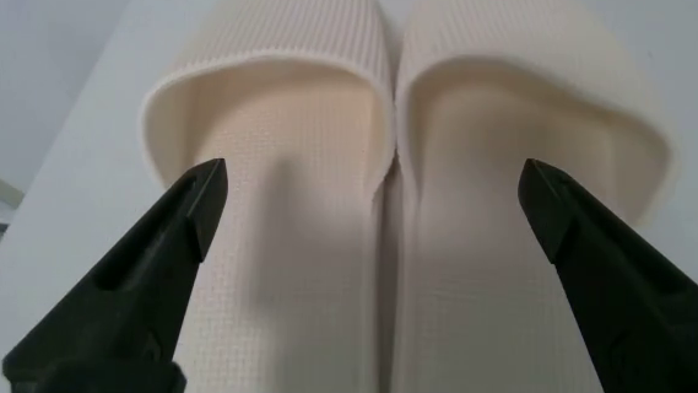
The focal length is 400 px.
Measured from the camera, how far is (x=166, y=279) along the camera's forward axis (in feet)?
0.280

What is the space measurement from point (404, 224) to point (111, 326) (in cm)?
11.4

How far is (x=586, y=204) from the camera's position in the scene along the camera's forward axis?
96 mm

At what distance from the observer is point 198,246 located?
0.102 m

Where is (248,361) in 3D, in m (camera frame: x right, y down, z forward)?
(-0.036, 0.059, 0.144)

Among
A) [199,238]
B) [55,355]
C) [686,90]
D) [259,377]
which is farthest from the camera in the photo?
[686,90]

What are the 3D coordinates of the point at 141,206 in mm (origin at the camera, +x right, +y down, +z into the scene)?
(-95, 5, 182)

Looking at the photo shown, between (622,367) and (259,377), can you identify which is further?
(259,377)

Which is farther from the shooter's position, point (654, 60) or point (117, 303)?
point (654, 60)

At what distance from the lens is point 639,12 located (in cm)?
23.3

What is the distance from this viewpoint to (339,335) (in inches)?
5.77

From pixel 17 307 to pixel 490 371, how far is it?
18.9 centimetres

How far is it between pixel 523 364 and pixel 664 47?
0.198 metres

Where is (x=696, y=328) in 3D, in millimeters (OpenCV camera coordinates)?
(60, 23, 68)

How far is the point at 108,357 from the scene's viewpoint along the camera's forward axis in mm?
63

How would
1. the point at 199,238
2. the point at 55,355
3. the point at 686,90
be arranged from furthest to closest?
1. the point at 686,90
2. the point at 199,238
3. the point at 55,355

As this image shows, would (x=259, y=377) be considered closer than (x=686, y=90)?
Yes

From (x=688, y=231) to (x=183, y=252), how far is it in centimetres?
19.7

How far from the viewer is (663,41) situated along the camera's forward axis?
0.728ft

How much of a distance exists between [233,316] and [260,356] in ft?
0.058

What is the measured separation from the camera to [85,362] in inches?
2.39

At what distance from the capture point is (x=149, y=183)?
0.616 feet
